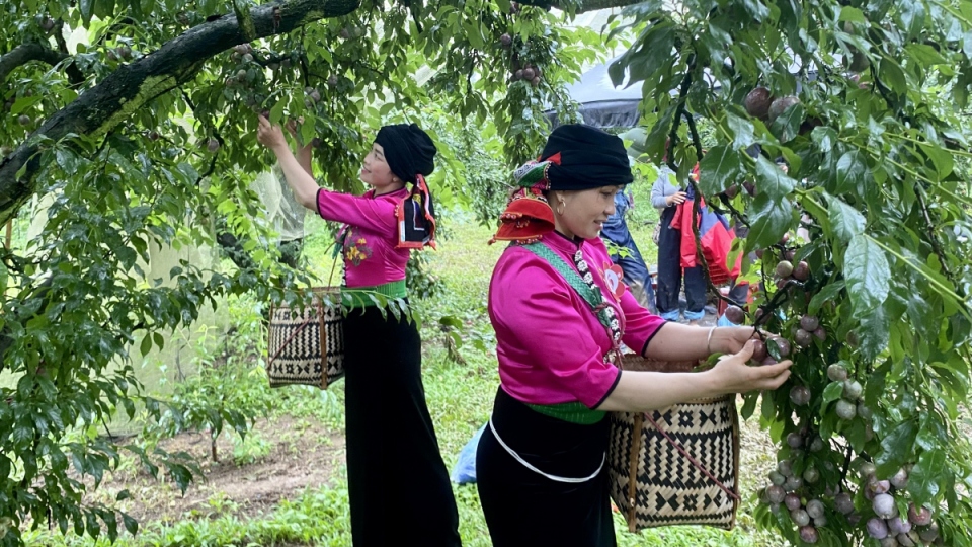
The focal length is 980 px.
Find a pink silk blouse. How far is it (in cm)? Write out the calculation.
Location: (560, 325)
Edges: (523, 248), (592, 406)
Span in the image = √((592 - 523)² + (406 - 248)²) = 172 px
Actual span ≈ 47.6 cm
Distance = focal length × actual span / span in the image = 980 × 47.6 / 172 = 271.2 cm
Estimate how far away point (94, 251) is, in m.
2.482
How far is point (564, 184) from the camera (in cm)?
275.5
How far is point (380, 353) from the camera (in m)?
3.784
